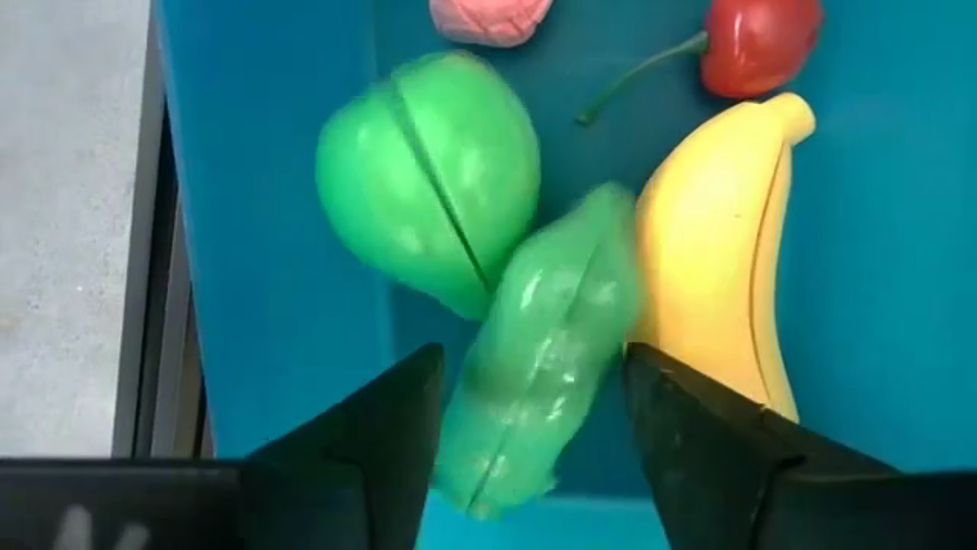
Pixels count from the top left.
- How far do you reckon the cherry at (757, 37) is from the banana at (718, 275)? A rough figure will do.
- 5 centimetres
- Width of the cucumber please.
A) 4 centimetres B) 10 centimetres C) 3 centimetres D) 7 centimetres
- C
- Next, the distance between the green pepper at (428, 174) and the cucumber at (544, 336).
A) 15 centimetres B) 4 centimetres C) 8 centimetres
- B
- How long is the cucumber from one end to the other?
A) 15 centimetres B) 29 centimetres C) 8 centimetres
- C
